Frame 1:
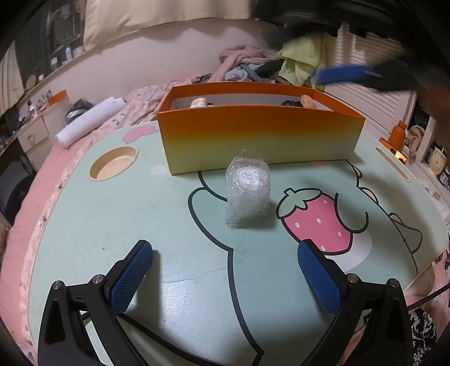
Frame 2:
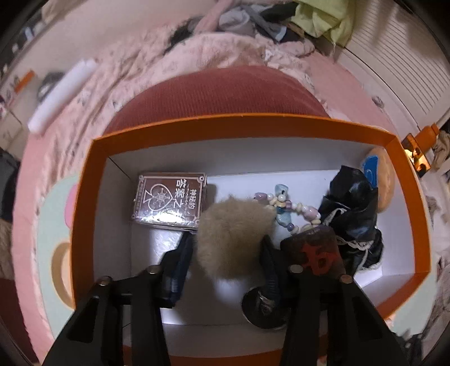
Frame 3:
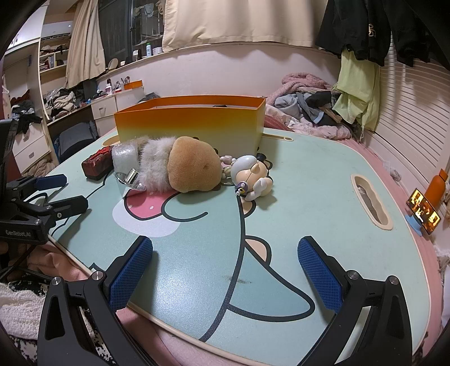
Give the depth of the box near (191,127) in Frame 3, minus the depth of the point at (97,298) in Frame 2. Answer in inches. 6.8 inches
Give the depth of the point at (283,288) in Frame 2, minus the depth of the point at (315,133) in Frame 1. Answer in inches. -4.0 inches
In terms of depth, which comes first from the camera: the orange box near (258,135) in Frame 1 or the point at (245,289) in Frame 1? the point at (245,289) in Frame 1
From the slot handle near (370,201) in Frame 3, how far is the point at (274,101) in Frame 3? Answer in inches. around 33.7 inches
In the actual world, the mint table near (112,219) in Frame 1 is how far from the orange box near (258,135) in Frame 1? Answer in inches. around 6.4 inches
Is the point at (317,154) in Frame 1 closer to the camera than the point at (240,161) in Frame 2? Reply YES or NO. NO
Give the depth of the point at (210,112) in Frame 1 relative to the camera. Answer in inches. around 5.3 inches
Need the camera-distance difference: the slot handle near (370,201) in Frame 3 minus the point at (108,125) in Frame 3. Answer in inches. around -39.3 inches
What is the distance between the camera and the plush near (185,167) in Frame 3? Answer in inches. around 6.0 inches
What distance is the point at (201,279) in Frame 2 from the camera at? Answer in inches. around 4.9 inches
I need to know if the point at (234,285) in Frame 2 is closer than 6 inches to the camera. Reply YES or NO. YES
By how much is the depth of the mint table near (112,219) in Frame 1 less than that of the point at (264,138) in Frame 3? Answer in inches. 6.5 inches
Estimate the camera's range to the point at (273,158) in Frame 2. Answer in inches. around 5.1 inches
